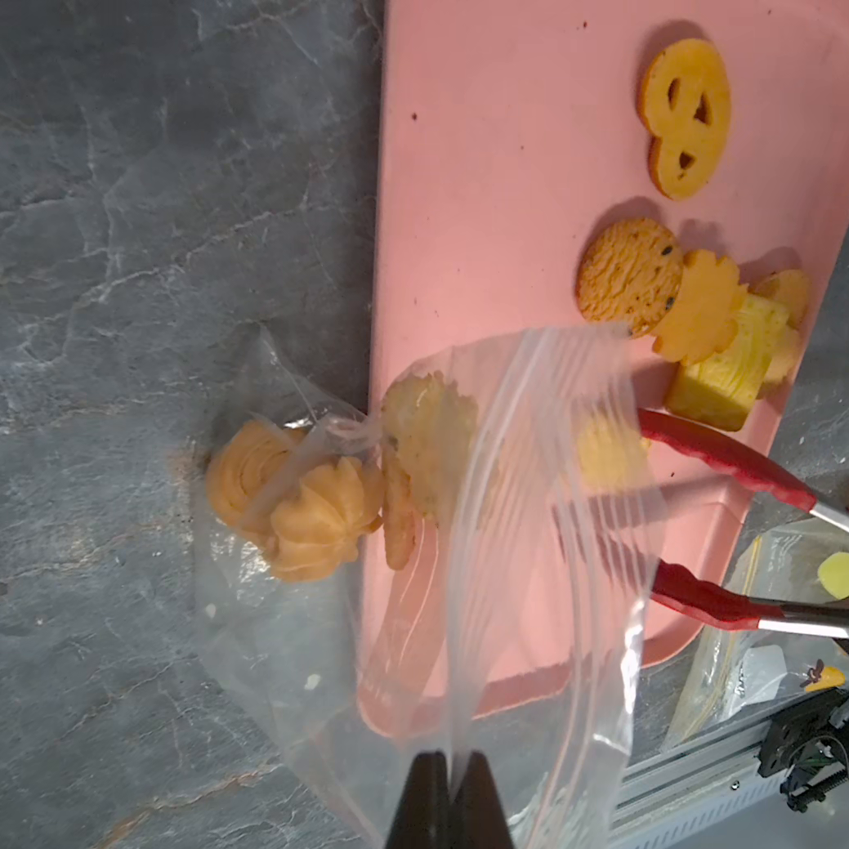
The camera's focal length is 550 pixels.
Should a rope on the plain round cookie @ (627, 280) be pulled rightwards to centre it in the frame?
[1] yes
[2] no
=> [2]
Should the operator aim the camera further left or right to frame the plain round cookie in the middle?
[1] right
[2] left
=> [1]
